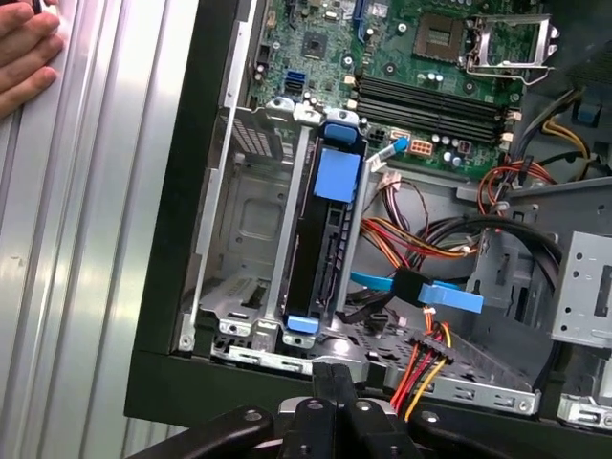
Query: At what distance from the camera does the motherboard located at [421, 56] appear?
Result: 34.1 cm
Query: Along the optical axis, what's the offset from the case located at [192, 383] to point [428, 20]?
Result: 15.1 cm
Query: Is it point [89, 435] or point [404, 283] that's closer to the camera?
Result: Point [404, 283]
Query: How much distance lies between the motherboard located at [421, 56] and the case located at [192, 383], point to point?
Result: 32.4 cm
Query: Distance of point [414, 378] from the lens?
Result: 19.2 cm
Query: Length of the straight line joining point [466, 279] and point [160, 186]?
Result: 30.2 cm
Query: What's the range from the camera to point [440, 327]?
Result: 21.1 cm
